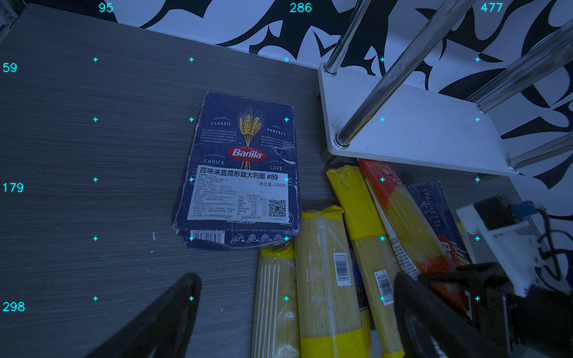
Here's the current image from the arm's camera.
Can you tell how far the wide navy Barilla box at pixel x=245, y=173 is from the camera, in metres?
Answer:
about 0.261 metres
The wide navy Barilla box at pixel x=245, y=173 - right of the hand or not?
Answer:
nope
